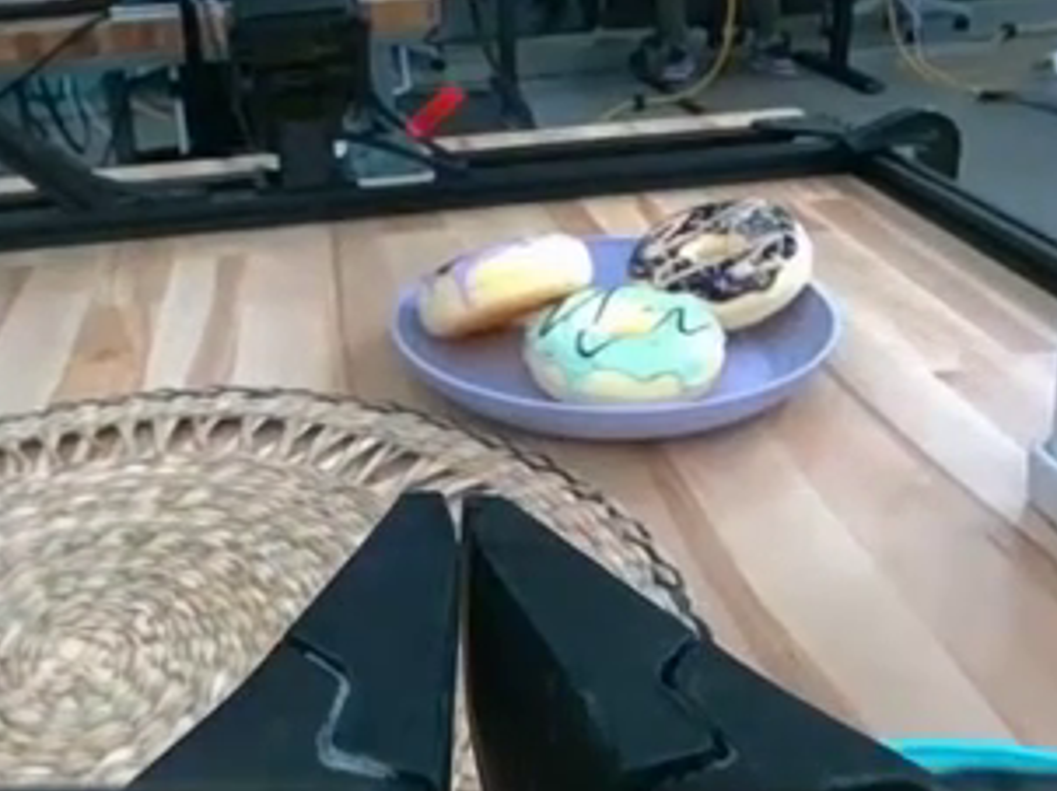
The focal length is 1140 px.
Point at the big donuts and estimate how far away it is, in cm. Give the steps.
Pixel: (624, 344)
Edge pixels: (522, 348), (725, 337)
Span in pixels = √((725 − 522)² + (348 − 337)²) = 203 px
Actual span ≈ 8.4 cm
Distance from the camera = focal length × actual span / span in pixels = 1140 × 8.4 / 203 = 47.2 cm
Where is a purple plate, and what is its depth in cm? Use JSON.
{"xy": [477, 397], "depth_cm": 46.4}
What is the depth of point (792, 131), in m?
0.782
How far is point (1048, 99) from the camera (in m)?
3.751
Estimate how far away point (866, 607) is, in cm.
35.5
